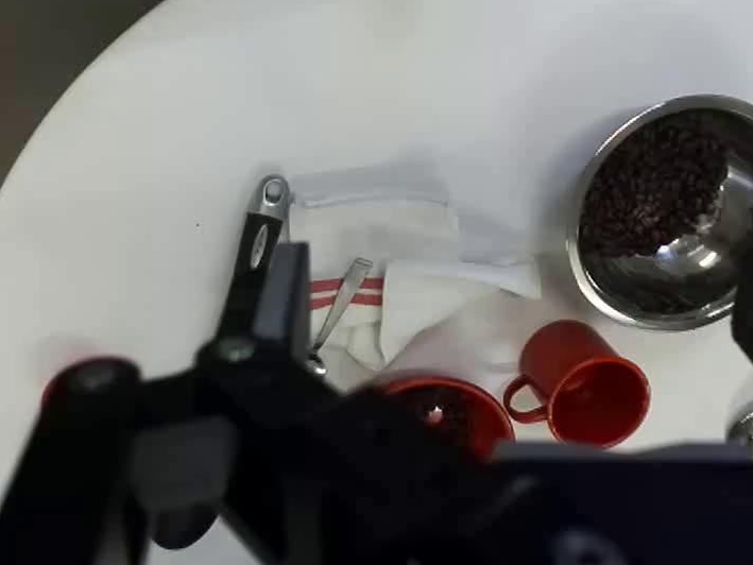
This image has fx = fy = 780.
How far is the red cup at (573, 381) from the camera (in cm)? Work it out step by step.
True size ≈ 10.9 cm
Edges: (521, 358), (645, 414)
Size in pixels = √((645 - 521)² + (414 - 358)²) = 136 px
Distance from the camera = focal length · true size / size in pixels = 780 · 10.9 / 136 = 62.5 cm
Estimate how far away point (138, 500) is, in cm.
10.6
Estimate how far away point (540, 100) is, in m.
0.65
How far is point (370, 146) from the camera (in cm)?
64.0
